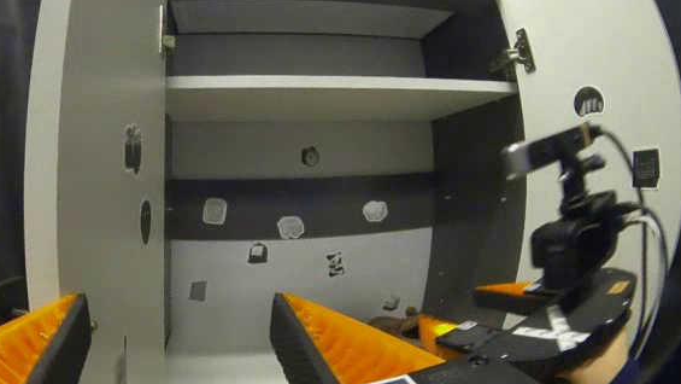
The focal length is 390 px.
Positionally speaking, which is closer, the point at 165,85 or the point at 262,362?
the point at 165,85

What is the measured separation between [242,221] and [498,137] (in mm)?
470

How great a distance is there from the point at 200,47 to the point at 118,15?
1.607 feet

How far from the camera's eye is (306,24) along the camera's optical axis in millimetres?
634

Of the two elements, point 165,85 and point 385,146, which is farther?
point 385,146

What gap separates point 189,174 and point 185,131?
0.089m

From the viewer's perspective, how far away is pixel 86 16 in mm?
132

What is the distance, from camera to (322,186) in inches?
28.32

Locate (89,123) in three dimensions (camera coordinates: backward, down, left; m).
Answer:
(-0.151, -0.035, 0.118)

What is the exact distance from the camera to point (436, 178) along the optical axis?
77.7cm

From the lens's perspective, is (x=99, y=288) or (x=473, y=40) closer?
(x=99, y=288)

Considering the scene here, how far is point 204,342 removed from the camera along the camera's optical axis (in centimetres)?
70.7

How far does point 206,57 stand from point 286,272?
484mm

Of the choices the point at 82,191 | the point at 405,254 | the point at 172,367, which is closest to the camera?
the point at 82,191

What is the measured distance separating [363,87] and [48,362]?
0.431m

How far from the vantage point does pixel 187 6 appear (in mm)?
496

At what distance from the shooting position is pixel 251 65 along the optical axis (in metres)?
0.662

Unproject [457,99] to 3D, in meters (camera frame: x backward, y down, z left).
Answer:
(-0.547, -0.140, -0.183)

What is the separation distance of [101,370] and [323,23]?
2.167 ft

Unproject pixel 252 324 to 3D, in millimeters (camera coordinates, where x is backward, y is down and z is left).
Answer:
(-727, 304, 152)

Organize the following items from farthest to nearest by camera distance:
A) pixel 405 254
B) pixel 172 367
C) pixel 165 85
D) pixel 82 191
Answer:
pixel 405 254
pixel 172 367
pixel 165 85
pixel 82 191

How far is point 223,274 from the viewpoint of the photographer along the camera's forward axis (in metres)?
0.689

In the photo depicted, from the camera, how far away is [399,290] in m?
0.807
